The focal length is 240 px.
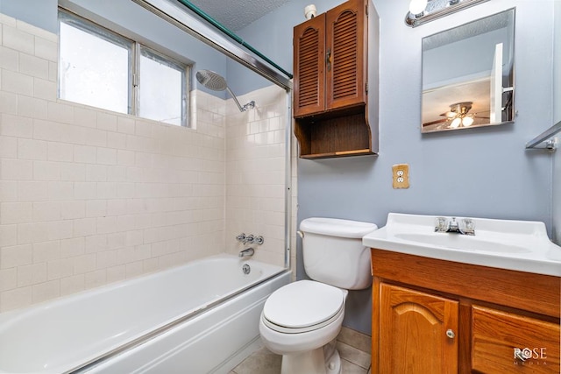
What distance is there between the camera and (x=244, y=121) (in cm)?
216

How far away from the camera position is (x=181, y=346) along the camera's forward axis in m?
1.12

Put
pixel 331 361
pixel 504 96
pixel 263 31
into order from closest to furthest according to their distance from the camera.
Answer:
1. pixel 504 96
2. pixel 331 361
3. pixel 263 31

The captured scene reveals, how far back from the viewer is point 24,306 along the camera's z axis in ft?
4.11

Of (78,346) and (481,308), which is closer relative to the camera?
(481,308)

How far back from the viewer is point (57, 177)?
4.45ft

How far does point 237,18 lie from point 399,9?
1.33m

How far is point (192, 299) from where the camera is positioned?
6.17 ft

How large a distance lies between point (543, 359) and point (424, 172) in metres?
0.86

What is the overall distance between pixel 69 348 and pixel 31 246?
1.93 ft

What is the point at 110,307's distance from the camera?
4.89 ft

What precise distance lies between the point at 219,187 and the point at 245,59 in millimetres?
1170

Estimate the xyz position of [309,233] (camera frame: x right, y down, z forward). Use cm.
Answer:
(19, 29, 151)

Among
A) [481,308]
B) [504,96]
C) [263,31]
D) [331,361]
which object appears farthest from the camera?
[263,31]

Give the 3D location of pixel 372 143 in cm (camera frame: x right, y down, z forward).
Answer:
(55, -26, 142)

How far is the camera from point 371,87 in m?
1.37

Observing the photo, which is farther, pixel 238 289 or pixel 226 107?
pixel 226 107

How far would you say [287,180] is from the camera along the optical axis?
1877 mm

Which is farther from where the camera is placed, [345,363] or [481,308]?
[345,363]

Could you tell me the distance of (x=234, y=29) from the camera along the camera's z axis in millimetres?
2221

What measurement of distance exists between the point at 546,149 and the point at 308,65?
1.26 meters

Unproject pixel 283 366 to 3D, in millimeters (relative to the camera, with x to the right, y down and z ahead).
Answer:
(16, 935, 1247)

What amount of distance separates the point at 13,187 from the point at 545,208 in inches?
101
